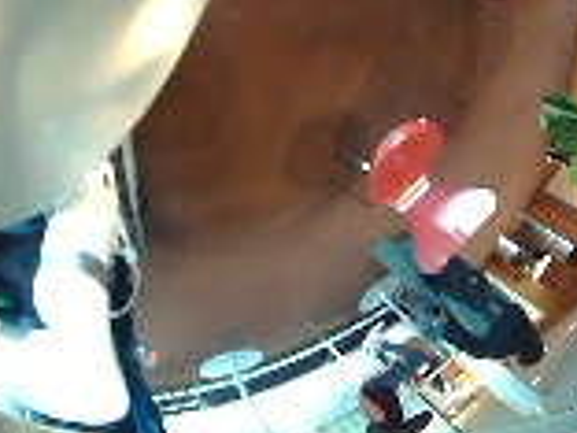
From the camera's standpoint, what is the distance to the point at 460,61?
148.3cm

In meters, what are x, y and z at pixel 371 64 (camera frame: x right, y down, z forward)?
(0.427, -0.752, 1.227)

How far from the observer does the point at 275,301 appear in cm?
229.5

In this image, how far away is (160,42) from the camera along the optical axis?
0.814ft

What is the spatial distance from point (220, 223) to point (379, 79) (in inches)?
45.61

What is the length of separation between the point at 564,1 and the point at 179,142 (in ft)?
14.609

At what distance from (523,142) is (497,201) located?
104.8 centimetres

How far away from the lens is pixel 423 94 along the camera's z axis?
1.528m

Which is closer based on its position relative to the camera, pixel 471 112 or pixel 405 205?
pixel 405 205

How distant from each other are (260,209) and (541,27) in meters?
3.374

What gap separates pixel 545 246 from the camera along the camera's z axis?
5.412 metres

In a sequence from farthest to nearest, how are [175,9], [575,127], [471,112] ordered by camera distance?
[471,112] → [575,127] → [175,9]

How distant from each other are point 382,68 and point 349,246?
1390 millimetres

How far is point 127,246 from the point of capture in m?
0.537

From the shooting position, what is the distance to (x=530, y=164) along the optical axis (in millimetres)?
3846

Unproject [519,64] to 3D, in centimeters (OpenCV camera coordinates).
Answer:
(234.0, -128.8, 189.6)

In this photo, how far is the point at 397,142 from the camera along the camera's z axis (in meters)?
1.062

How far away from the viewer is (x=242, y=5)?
2.724 feet

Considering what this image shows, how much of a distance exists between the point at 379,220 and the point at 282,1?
1760 mm

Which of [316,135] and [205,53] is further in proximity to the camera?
[316,135]

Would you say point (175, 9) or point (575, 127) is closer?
point (175, 9)

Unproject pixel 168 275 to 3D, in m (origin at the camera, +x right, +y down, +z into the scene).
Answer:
(-0.683, 0.376, 1.651)

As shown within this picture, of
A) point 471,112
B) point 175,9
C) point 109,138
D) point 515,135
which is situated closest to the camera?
point 175,9
